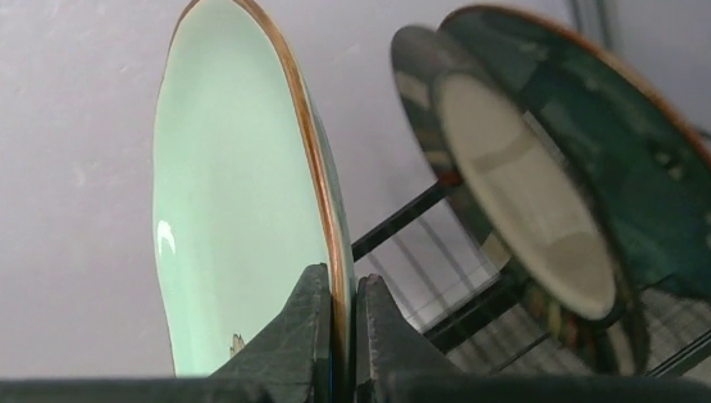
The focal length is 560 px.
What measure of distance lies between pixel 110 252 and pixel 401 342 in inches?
16.97

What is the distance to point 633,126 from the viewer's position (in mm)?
237

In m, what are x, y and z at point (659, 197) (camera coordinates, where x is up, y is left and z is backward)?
(0.002, -0.141, -0.255)

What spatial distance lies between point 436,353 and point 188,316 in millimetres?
199

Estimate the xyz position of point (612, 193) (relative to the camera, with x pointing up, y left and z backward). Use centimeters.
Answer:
(0.4, -12.4, -26.5)

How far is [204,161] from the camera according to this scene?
9.31 inches

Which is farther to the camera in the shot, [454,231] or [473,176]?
[454,231]

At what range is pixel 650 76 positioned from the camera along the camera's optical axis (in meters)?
0.493

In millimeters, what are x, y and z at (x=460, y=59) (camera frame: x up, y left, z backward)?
(69, -52, -274)

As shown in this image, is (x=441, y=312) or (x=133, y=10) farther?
(x=441, y=312)

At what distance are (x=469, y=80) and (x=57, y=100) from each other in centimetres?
29.2

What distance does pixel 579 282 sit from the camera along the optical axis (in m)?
0.311

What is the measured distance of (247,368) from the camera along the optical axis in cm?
8.3

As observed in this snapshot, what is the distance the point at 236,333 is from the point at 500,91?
0.526 ft

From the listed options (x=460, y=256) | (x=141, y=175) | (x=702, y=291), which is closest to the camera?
(x=702, y=291)

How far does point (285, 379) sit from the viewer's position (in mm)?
79

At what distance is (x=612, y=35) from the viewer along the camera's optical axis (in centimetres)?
50.2

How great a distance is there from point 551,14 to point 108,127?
15.12 inches

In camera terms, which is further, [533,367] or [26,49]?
[533,367]

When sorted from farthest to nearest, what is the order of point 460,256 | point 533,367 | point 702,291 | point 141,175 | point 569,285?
point 460,256
point 533,367
point 141,175
point 569,285
point 702,291

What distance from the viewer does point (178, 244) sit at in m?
0.266

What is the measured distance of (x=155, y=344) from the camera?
1.774ft

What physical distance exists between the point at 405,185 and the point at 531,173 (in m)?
0.251
